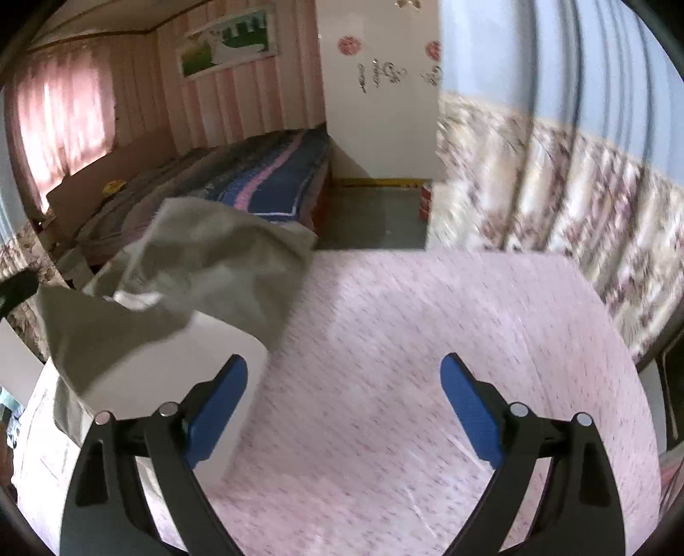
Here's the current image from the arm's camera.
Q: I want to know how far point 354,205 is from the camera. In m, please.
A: 2.176 m
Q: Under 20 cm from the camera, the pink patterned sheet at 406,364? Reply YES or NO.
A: NO
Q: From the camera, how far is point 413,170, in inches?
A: 91.8 in
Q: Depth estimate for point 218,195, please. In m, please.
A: 1.229 m
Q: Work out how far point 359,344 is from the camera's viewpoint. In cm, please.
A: 28.9 cm
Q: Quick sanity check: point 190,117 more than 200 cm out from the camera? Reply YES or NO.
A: YES
